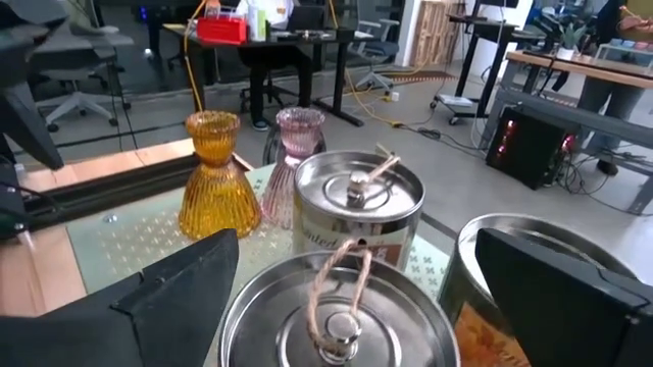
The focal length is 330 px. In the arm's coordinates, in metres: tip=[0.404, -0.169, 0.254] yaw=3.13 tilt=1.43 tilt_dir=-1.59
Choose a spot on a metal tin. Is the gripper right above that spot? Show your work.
Metal tin: at (378, 218)
Where the gripper would land: (358, 291)
Gap right in the picture ≈ 0.013 m
Gap up in the picture ≈ 0.048 m
Picture right, in the arm's axes = (cos(yaw), sin(yaw)) = (cos(3.13), sin(3.13)) = (-1.000, 0.012)
Picture up, in the arm's axes = (-sin(yaw), cos(yaw)) = (-0.012, -1.000)
Move = gap right × picture right + gap up × picture up = 0.013 × (-1.000, 0.012) + 0.048 × (-0.012, -1.000) = (-0.014, -0.048) m
Goal = tip + move = (0.404, -0.169) + (-0.014, -0.048) = (0.390, -0.217) m
Distance to move = √((-0.014)² + (-0.048)²) = 0.050 m
Lined up (within 0.02 m)? 0.050 ≥ 0.02, so no
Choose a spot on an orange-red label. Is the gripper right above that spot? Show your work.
Orange-red label: at (491, 350)
Where the gripper would land: (358, 291)
Gap right in the picture ≈ 0.056 m
Gap up in the picture ≈ -0.003 m
Picture right, in the arm's axes = (cos(yaw), sin(yaw)) = (cos(3.13), sin(3.13)) = (-1.000, 0.012)
Picture up, in the arm's axes = (-sin(yaw), cos(yaw)) = (-0.012, -1.000)
Move = gap right × picture right + gap up × picture up = 0.056 × (-1.000, 0.012) + (-0.003) × (-0.012, -1.000) = (-0.056, 0.004) m
Goal = tip + move = (0.404, -0.169) + (-0.056, 0.004) = (0.348, -0.165) m
Distance to move = √((-0.056)² + 0.004²) = 0.056 m
Lined up (within 0.02 m)? 0.056 ≥ 0.02, so no
